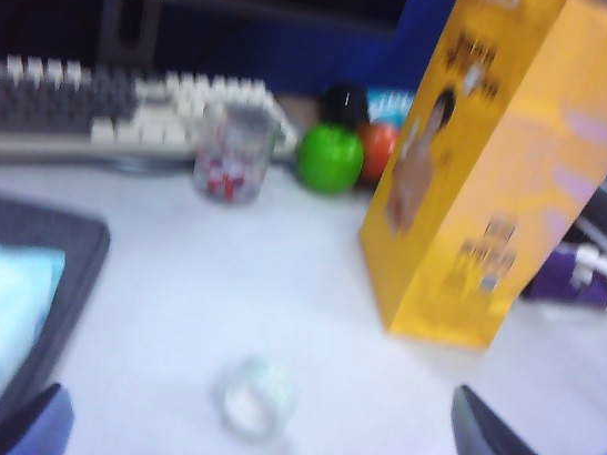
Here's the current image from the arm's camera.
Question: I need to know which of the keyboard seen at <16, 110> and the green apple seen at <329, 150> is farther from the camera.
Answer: the green apple

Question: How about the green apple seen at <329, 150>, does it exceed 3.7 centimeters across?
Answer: yes

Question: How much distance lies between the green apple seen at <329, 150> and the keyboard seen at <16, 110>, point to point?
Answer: 31.7 centimeters

